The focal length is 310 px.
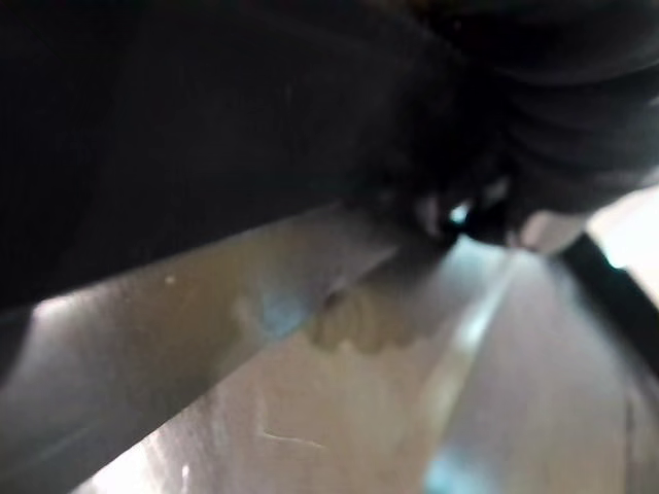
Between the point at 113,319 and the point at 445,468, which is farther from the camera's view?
the point at 445,468

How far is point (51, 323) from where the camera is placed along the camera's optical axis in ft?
0.128

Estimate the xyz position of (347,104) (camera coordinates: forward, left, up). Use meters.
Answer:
(0.063, -0.002, 0.030)

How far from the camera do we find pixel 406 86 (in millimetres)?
68

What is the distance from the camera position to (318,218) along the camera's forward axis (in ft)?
0.243

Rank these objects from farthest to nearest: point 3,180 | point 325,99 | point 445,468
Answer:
point 445,468 → point 325,99 → point 3,180

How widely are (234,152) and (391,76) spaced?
3.6 cm

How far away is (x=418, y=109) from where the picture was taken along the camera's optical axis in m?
0.074

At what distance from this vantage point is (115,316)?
44 millimetres

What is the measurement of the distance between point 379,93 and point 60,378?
7.1 centimetres

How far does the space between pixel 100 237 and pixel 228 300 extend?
0.022 m

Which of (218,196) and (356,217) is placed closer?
(218,196)

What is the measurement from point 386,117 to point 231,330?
0.056 m

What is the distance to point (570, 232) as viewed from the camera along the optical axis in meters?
0.071

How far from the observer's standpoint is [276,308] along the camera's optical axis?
2.49 inches

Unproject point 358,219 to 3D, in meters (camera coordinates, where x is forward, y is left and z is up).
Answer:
(0.083, -0.005, 0.010)

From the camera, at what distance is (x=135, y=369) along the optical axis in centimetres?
4.4

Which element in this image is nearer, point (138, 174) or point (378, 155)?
point (138, 174)

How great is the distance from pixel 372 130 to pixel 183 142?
4.2 centimetres

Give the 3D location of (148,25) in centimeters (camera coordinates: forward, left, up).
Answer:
(4.2, 2.6, 3.1)

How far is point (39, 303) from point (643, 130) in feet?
0.290

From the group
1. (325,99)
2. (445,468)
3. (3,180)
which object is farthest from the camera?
(445,468)

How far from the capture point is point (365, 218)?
0.276 feet
